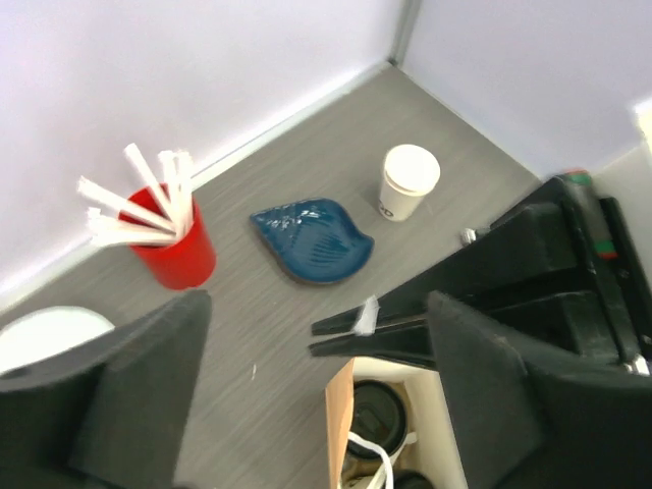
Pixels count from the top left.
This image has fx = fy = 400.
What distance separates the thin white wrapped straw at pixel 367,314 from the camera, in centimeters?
17.7 cm

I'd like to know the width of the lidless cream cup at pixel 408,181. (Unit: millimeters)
86 mm

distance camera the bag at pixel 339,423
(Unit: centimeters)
36.1 cm

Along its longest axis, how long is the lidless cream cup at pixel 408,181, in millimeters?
136 mm

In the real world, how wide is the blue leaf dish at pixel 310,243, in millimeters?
154 mm

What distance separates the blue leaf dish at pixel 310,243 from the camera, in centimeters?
69.3 cm

